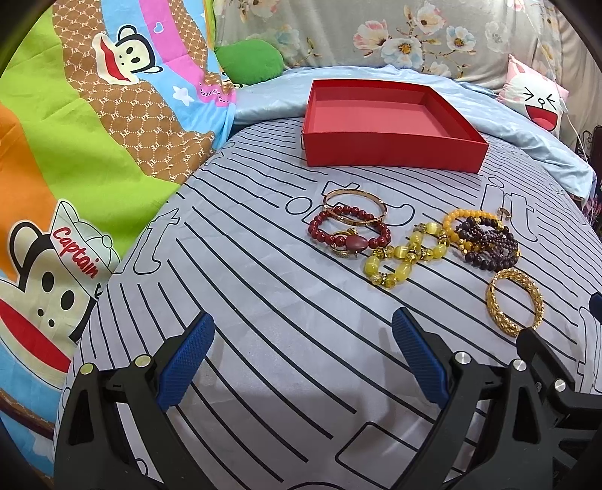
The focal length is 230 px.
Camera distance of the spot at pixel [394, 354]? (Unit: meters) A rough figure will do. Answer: 0.11 m
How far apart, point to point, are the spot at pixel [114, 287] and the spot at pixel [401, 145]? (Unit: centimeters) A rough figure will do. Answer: 34 cm
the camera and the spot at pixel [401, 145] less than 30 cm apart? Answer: yes
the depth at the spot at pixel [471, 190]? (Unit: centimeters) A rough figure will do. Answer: 21 cm
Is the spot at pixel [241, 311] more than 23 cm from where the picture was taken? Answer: no
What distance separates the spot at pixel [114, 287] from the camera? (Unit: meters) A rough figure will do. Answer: 0.17 m
